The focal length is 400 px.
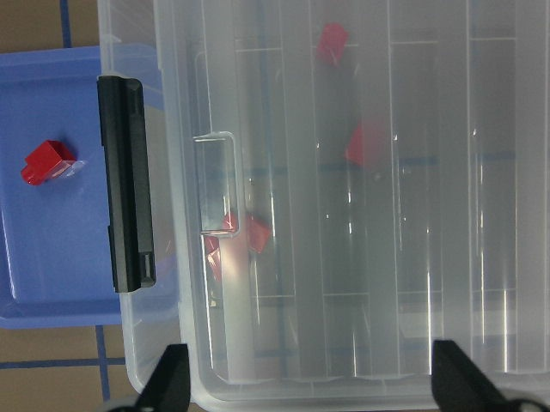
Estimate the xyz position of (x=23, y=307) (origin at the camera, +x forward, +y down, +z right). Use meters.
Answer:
(0.505, 0.128, -0.323)

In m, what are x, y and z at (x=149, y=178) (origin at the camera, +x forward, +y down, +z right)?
(0.332, -0.025, -0.107)

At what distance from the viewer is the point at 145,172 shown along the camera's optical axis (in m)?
0.330

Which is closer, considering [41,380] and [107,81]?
[107,81]

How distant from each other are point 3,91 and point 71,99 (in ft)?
0.282

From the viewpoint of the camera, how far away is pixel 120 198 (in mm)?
323

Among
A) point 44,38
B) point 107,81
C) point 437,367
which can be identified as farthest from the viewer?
point 44,38

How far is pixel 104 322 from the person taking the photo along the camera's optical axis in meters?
0.489

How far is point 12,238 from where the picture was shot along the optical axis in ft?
1.652

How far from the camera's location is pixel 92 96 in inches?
19.10

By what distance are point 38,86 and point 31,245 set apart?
0.653 ft

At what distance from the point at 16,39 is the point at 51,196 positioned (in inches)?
7.68

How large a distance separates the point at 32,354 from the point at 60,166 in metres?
0.254

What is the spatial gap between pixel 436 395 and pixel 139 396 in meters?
0.101

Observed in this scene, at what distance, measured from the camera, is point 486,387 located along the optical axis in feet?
0.368

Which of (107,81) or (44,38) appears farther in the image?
(44,38)

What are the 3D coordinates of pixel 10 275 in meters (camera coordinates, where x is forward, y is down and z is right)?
(0.508, 0.087, -0.341)

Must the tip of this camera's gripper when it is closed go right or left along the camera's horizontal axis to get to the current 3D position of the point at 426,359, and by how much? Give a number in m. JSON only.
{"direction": "right", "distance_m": 0.096}

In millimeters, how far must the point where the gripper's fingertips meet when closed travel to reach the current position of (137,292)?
218

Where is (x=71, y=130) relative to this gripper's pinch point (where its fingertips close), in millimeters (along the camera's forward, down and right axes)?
(329, -152, -265)

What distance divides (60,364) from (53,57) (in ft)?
1.264

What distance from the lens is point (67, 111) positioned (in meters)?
0.487

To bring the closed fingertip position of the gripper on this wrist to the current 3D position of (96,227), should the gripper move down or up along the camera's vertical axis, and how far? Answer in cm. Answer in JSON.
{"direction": "up", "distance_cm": 3.2}

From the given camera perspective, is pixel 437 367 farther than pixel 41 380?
No

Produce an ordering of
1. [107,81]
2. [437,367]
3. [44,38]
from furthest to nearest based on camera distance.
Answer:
[44,38] → [107,81] → [437,367]

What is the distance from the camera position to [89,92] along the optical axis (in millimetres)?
485

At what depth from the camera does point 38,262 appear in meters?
0.506
